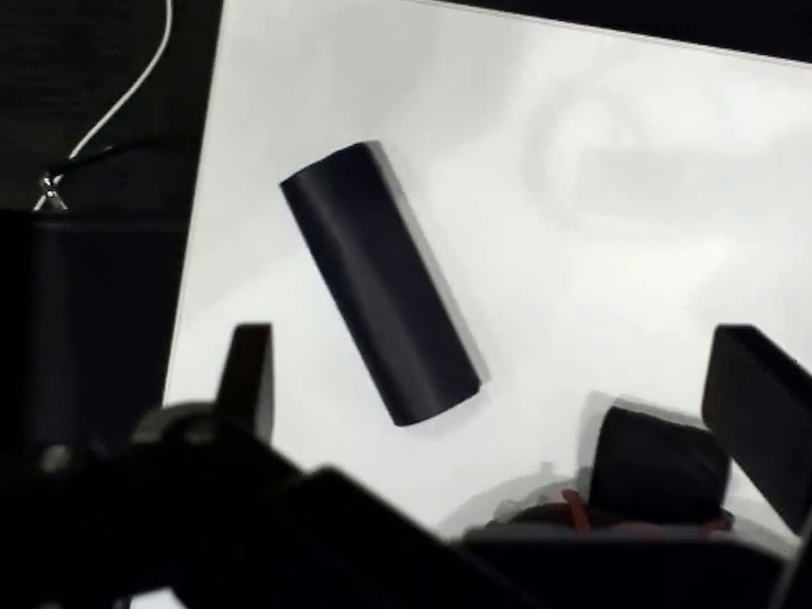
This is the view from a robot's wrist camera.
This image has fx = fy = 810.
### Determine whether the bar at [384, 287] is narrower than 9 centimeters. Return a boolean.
True

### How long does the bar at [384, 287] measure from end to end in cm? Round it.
17 centimeters

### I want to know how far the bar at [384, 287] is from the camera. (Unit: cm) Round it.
48 centimeters

